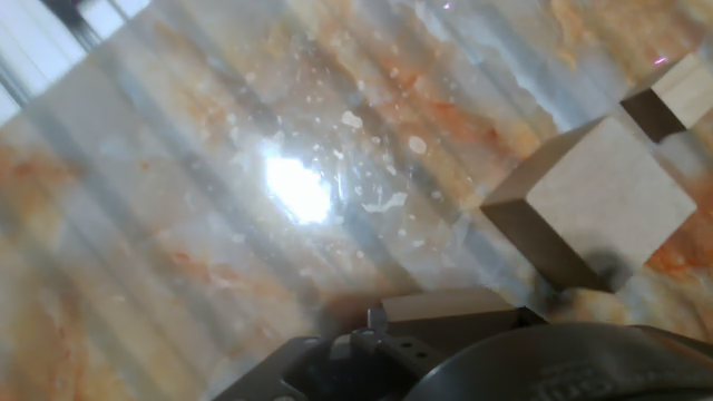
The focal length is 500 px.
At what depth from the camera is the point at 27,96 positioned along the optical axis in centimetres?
27.0

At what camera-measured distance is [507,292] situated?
0.910 ft

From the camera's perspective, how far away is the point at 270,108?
0.907 feet

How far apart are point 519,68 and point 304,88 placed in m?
0.12

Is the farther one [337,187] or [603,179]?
[337,187]

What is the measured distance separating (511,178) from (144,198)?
196 millimetres

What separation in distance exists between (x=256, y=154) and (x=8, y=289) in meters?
0.14

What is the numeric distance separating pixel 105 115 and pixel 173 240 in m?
0.08

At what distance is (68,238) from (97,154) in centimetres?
4.7

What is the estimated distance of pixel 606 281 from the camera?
220 mm

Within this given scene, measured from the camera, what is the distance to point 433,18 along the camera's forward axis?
28.7 cm

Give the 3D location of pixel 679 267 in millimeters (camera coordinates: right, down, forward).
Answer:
(178, 37, 286)

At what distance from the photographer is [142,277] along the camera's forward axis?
264mm

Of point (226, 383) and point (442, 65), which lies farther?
point (442, 65)

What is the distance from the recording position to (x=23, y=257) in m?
0.26

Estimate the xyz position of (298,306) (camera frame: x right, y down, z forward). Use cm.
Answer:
(-3.5, 5.6, 26.9)

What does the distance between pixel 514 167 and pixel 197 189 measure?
0.17 m

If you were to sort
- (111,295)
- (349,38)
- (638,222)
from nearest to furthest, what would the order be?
(638,222) → (111,295) → (349,38)

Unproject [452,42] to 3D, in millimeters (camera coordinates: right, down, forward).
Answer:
(51, -91, 286)

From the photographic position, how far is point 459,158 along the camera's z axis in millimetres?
282

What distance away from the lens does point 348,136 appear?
0.28 m

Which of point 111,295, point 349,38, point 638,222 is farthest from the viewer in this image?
point 349,38
